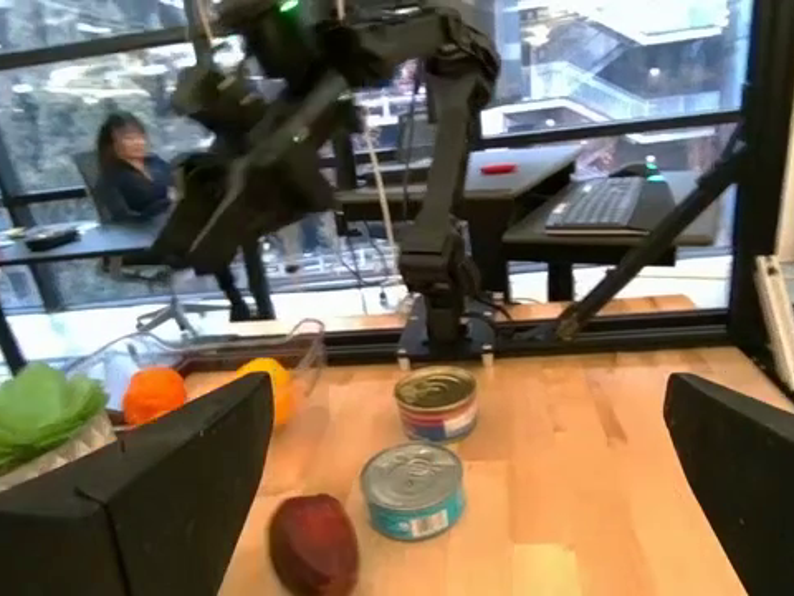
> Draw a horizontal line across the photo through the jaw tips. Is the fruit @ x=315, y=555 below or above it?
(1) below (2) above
(1) below
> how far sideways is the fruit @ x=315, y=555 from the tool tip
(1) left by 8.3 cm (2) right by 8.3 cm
(1) left by 8.3 cm
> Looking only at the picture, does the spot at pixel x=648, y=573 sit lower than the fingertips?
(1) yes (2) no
(1) yes
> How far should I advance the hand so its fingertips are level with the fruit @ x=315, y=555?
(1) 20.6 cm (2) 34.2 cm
(1) 20.6 cm
